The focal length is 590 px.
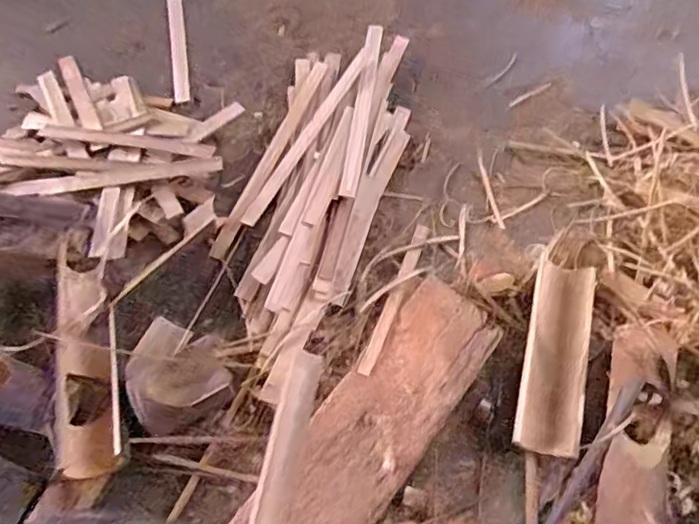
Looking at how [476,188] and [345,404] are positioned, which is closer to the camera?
[345,404]

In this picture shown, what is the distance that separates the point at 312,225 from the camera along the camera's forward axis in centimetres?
76.8

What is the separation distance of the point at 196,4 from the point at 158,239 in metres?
0.464

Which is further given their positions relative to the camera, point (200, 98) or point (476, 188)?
point (200, 98)

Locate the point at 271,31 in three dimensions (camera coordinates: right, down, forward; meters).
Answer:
(-0.125, -0.377, 0.983)

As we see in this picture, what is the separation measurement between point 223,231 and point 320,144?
18.1cm

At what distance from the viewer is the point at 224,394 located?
684 millimetres

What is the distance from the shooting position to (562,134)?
857 millimetres

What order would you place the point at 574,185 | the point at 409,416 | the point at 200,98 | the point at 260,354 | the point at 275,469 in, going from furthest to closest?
the point at 200,98 → the point at 574,185 → the point at 260,354 → the point at 409,416 → the point at 275,469

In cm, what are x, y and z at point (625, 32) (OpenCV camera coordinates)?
(46.1, -38.3, 95.0)

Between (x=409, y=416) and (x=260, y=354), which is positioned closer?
(x=409, y=416)

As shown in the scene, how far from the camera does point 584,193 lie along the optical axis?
797 millimetres

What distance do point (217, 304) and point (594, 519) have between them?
51.6cm

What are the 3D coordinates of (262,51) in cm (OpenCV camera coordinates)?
(-13.7, -33.7, 96.5)

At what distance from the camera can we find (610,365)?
0.675 m

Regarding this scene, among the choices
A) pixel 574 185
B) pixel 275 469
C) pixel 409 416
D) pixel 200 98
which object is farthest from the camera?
pixel 200 98

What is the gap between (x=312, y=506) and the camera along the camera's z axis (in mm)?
599

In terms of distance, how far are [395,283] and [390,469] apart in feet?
0.762

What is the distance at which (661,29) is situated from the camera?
0.948 metres

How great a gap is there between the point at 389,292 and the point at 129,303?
0.321 metres

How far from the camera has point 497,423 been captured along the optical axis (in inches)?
26.33

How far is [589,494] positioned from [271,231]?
1.630ft

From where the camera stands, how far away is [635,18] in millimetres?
960
